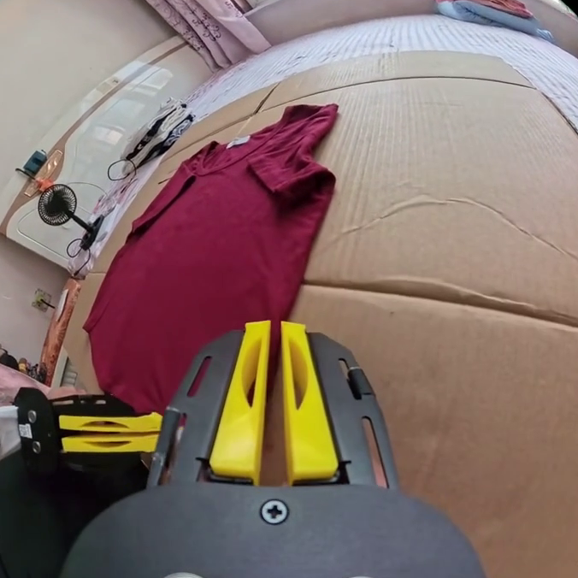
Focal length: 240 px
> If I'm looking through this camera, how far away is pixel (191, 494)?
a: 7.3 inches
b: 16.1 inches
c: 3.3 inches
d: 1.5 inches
d
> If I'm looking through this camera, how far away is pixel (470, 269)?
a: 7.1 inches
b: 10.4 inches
a
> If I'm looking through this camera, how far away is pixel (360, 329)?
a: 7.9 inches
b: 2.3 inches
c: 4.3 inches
a
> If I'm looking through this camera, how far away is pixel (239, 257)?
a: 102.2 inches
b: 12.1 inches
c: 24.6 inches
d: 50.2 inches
b
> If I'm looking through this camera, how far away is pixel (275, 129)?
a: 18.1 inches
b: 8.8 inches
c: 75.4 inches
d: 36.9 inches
a
